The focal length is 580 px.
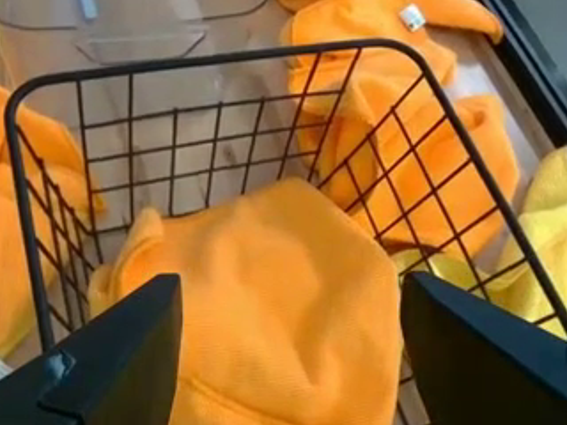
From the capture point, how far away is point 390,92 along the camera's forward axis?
0.392m

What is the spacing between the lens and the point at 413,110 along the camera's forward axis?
0.406m

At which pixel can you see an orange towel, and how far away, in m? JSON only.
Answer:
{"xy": [282, 333], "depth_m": 0.323}

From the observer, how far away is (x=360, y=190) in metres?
0.384

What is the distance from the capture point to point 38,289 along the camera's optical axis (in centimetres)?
21.6

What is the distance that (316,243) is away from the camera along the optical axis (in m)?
0.357

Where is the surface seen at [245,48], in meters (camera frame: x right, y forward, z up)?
(-0.031, 0.459, 0.131)

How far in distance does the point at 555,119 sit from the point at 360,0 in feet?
0.622

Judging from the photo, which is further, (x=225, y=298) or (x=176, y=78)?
(x=176, y=78)

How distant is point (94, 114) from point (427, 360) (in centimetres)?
35.2

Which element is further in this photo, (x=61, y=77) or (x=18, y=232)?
(x=18, y=232)

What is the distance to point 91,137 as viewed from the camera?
38.9 cm

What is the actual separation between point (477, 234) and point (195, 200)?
0.632 feet

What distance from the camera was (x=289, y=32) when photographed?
44.2 centimetres

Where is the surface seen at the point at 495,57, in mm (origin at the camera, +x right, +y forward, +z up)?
(188, 525, 139)

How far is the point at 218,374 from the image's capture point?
29.3 centimetres

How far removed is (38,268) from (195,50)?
10.70 inches

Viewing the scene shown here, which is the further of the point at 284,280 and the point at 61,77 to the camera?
the point at 284,280
